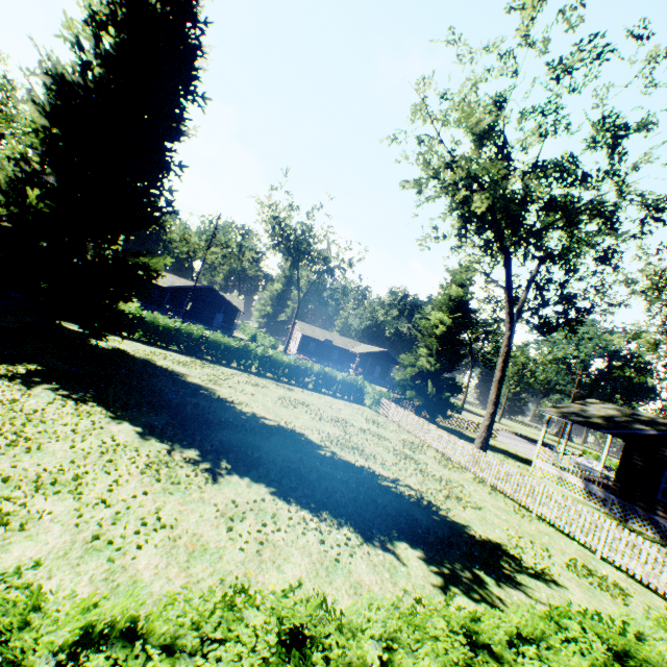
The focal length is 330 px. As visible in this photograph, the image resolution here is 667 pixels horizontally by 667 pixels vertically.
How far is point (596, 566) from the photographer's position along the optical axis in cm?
1098

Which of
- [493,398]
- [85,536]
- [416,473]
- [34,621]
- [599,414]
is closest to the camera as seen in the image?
[34,621]

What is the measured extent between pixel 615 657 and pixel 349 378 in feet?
85.0

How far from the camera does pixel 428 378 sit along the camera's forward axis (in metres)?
32.4

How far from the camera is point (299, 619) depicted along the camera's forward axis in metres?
2.73

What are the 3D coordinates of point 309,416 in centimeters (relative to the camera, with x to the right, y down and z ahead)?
(-135, 455, 1833)

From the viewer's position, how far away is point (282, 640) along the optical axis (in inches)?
113

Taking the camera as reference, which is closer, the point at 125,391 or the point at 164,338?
the point at 125,391

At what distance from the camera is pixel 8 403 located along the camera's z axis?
850cm

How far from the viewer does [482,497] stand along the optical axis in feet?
46.7

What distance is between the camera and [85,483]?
6480 millimetres

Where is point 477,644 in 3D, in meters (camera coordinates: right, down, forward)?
(1.50, 3.24, 3.48)

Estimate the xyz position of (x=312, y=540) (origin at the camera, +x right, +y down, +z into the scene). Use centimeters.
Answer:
(-46, 441, 711)

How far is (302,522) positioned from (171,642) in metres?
5.64

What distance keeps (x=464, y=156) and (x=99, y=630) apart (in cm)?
2091

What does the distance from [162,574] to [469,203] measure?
21080 millimetres

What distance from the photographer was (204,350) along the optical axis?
87.4ft

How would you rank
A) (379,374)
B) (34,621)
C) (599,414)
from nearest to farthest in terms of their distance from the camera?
(34,621), (599,414), (379,374)

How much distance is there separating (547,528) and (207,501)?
43.3 feet

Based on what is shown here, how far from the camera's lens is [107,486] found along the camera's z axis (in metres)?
6.61

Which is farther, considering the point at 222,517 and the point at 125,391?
the point at 125,391

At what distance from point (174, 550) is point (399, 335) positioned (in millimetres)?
71333

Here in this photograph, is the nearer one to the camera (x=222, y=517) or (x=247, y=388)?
(x=222, y=517)
